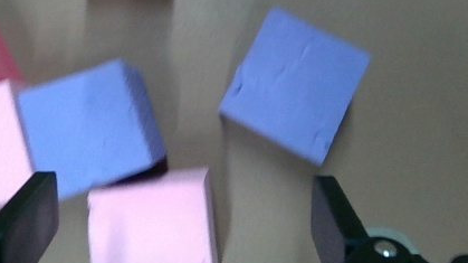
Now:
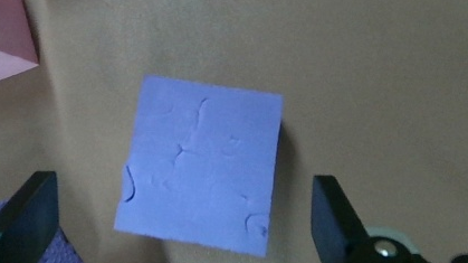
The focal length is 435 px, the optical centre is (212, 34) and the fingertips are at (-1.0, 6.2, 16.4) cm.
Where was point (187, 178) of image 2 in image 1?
[282, 91]
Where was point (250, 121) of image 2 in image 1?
[342, 65]
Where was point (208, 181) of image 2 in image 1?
[297, 98]
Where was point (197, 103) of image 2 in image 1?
[306, 40]
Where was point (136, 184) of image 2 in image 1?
[244, 83]
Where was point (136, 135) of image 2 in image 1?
[254, 49]
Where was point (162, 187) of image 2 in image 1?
[262, 91]
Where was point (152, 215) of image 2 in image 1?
[249, 109]
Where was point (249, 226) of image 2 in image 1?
[316, 140]
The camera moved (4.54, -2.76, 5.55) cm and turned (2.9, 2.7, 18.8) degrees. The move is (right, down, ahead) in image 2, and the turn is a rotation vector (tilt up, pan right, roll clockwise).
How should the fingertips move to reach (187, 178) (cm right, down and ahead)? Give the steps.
Same point in image 1: (282, 91)
Lens distortion: small
Without the rotation = (282, 91) rotated by (-2.9, -2.7, -18.8) degrees = (280, 90)
Shift in x = 280 − 187 = 93 px
Pixels from centre = 280 − 212 = 68 px
Depth = (focal length × move right − pixels from centre × move ahead) / shift = (435 × 4.54 − 68 × 5.55) / 93 = (1974.9 − 377.4) / 93 = 1597.5 / 93 = 17.2 cm
Right of the camera = (x − centre x) × depth / focal length = (187 − 212) × 17.2 / 435 = -1.0 cm
Down from the camera = (y − centre y) × depth / focal length = (178 − 34) × 17.2 / 435 = 5.7 cm
Offset = (right, down, depth) − fingertips = (-1.0, 5.7, 17.2) − (-1.0, 6.2, 16.4) = (0.0, -0.5, 0.8) cm
Between the fingers? maybe
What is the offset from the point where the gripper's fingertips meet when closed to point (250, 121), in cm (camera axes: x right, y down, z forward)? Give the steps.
Same point in image 1: (342, 65)
Lens distortion: small
Without the rotation = (342, 65) rotated by (-2.9, -2.7, -18.8) degrees = (327, 46)
Shift in x = 327 − 250 = 77 px
Pixels from centre = 327 − 212 = 115 px
Depth = (focal length × move right − pixels from centre × move ahead) / shift = (435 × 4.54 − 115 × 5.55) / 77 = (1974.9 − 638.25) / 77 = 1336.65 / 77 = 17.4 cm
Right of the camera = (x − centre x) × depth / focal length = (250 − 212) × 17.4 / 435 = 1.5 cm
Down from the camera = (y − centre y) × depth / focal length = (121 − 34) × 17.4 / 435 = 3.5 cm
Offset = (right, down, depth) − fingertips = (1.5, 3.5, 17.4) − (-1.0, 6.2, 16.4) = (2.5, -2.7, 1.0) cm
Between the fingers? no
